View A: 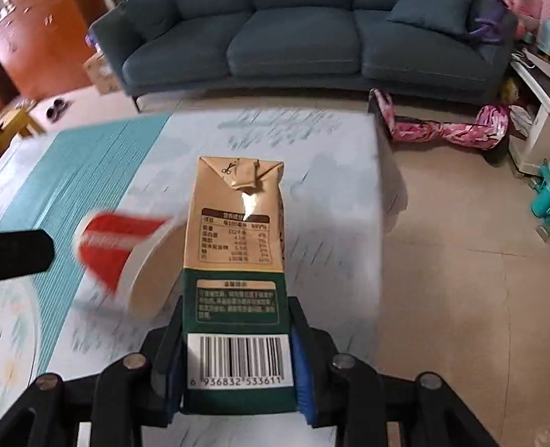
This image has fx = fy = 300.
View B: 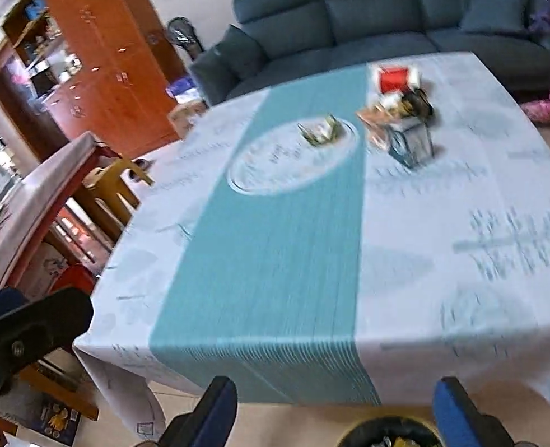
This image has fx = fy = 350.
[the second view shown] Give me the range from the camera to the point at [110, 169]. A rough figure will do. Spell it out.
One thousand six hundred ninety-seven millimetres.

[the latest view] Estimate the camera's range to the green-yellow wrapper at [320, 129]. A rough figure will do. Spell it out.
Five hundred fifteen millimetres.

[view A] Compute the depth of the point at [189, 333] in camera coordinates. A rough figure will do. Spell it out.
Ninety-one millimetres.

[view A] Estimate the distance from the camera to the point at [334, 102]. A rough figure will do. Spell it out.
One thousand three hundred seventeen millimetres.

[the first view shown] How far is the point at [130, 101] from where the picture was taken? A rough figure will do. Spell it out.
One thousand six hundred eighty-three millimetres.

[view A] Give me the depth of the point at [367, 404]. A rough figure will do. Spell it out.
Sixty-two millimetres.

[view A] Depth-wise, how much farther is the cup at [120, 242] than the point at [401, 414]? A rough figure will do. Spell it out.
One hundred fifteen millimetres.

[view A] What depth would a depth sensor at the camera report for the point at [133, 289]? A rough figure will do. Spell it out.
One hundred sixty-six millimetres.

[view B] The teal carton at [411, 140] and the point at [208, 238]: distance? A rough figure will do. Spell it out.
Two hundred seventy-two millimetres.

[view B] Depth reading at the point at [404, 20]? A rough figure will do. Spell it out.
One thousand seven hundred forty millimetres.

